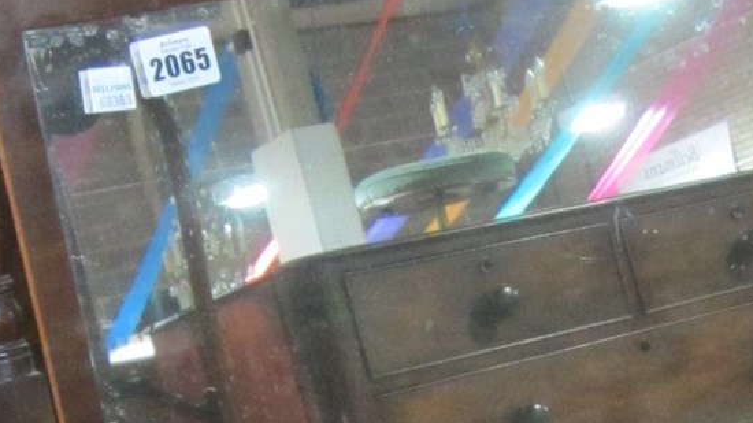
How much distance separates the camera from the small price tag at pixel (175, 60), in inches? 52.4 inches
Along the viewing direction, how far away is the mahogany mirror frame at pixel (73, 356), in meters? 1.302 meters
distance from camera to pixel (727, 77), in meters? 1.524 meters
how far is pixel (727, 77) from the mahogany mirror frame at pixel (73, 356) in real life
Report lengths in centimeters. 47.0 centimeters
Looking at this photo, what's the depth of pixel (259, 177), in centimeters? 137.9 centimeters
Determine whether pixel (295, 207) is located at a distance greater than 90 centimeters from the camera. Yes
